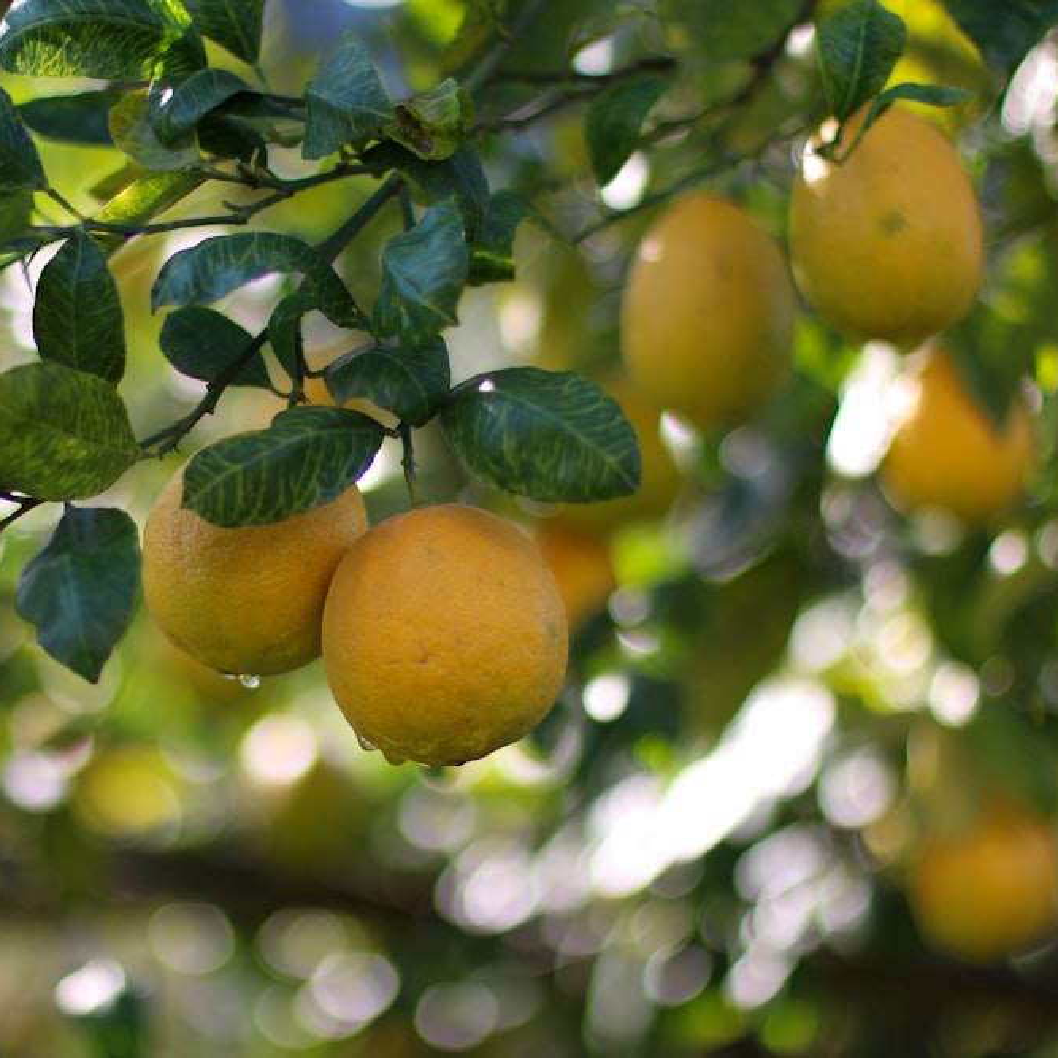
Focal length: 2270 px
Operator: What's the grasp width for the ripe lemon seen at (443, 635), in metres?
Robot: ~0.069 m.
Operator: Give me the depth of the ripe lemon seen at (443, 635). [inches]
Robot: ~24.6 in.
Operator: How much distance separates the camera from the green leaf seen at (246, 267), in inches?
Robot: ~24.3 in.
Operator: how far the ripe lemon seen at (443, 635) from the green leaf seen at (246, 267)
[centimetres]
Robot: ~11.4 cm.
